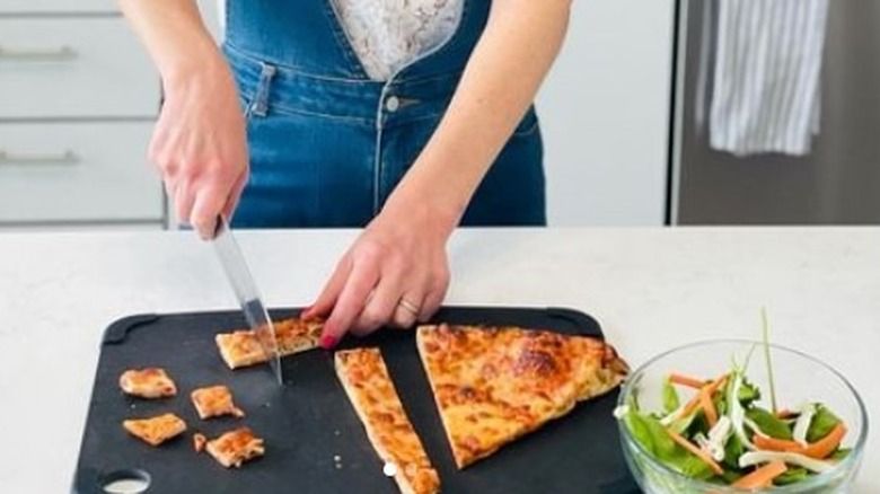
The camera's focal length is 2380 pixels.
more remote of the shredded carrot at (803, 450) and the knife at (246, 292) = the knife
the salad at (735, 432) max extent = 0.2 m
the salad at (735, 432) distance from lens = 1.7 m
